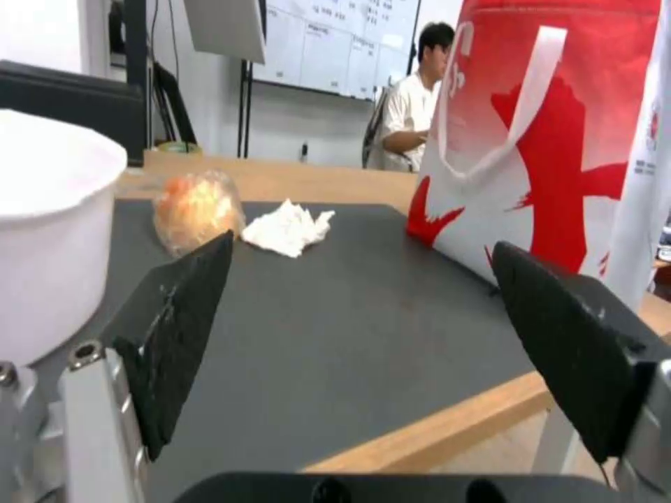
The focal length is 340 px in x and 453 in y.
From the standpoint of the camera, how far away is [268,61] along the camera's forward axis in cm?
266.0

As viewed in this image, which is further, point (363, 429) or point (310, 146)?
point (310, 146)

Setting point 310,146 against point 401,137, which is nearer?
point 401,137

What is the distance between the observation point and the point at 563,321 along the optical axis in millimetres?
91

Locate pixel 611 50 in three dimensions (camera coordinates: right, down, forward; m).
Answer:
(0.261, -0.144, 0.317)

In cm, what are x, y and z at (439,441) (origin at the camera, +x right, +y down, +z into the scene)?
(7.7, 10.3, 24.6)

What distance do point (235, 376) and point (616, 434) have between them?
0.739 feet

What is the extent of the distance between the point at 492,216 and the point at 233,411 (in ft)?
1.134

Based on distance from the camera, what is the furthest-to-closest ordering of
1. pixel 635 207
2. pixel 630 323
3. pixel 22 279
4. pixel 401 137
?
pixel 401 137
pixel 635 207
pixel 22 279
pixel 630 323

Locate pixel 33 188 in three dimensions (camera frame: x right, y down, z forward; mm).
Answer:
(-277, -44, 307)

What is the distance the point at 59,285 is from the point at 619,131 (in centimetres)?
48.1

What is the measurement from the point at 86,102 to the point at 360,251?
46.7 cm

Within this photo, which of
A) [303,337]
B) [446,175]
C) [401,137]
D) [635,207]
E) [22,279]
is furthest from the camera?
[401,137]

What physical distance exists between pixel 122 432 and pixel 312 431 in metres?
0.180

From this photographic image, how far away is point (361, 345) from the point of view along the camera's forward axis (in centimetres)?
31.0

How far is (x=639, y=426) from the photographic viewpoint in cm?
7.2

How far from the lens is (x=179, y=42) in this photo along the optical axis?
2.500 meters

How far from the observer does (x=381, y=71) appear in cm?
324.5

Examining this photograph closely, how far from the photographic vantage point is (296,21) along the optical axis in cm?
269.9

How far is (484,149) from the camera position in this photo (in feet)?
1.322

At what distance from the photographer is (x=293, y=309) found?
33.3 cm

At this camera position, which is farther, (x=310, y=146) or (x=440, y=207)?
(x=310, y=146)

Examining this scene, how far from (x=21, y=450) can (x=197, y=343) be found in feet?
0.133
